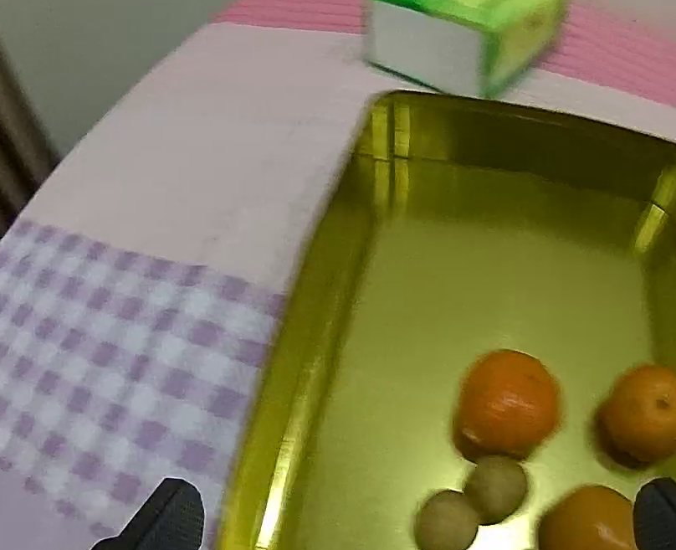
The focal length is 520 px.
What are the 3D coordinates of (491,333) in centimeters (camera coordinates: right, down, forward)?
(6.8, 2.5, 22.0)

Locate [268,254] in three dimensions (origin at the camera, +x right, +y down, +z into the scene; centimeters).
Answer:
(-3.5, -1.1, 25.9)

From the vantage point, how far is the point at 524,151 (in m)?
0.258

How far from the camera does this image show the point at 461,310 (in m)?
0.228

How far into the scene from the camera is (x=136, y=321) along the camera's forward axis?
24.6 centimetres

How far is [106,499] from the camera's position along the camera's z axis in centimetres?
19.4

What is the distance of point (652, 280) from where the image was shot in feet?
0.742

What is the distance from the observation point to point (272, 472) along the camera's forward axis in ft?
0.601

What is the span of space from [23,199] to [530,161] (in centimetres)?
108.4

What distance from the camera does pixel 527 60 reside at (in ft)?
1.086

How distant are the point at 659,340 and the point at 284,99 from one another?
0.277 m

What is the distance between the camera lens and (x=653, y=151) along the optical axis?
22.5cm

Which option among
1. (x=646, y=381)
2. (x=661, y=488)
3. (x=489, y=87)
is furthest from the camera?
(x=489, y=87)

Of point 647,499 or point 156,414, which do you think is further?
point 156,414

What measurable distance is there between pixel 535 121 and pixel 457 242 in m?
0.075

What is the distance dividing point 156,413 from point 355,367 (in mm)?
92

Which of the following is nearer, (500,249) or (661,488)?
(661,488)

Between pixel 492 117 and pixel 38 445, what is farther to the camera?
pixel 492 117

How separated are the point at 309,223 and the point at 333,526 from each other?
15.1cm

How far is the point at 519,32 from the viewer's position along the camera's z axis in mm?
297

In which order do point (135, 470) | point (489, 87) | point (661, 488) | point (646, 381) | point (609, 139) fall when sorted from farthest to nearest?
point (489, 87) > point (609, 139) > point (135, 470) > point (646, 381) > point (661, 488)

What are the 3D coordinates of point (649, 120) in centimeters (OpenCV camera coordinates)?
(21.4, -11.7, 30.5)

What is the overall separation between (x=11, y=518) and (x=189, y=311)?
0.456 ft
